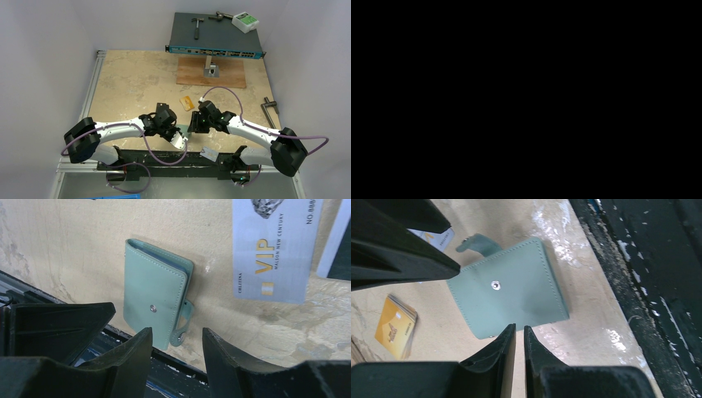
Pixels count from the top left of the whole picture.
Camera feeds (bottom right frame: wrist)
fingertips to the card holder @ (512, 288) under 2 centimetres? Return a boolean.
False

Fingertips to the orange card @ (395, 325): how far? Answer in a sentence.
The gap is 20.5 centimetres.

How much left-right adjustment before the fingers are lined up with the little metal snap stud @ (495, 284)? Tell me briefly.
2.4 centimetres to the left, roughly.

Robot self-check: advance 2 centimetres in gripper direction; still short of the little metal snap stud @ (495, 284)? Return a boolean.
True

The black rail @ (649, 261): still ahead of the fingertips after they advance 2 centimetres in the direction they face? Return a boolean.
True

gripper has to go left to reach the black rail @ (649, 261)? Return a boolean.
False

